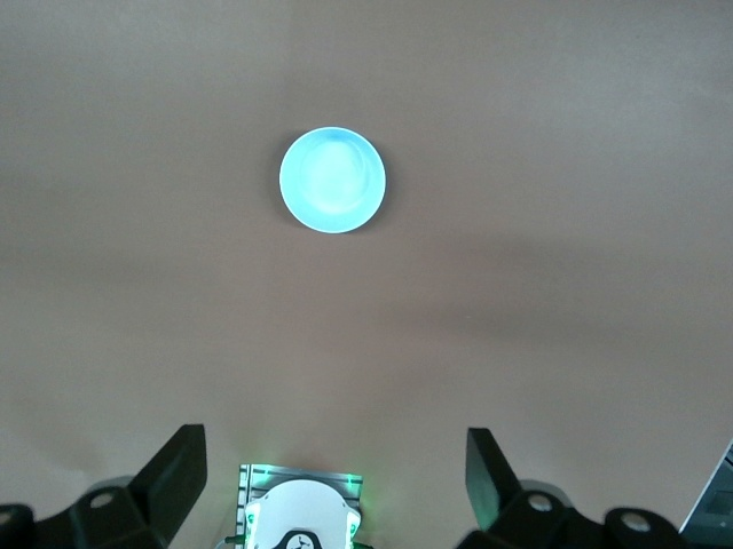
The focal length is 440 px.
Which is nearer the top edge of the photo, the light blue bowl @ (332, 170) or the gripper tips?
the light blue bowl @ (332, 170)
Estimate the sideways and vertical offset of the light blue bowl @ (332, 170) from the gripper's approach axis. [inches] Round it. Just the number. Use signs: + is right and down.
[-1, -6]
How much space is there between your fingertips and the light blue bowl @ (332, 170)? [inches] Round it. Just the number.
17
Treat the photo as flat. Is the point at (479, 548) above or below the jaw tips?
below
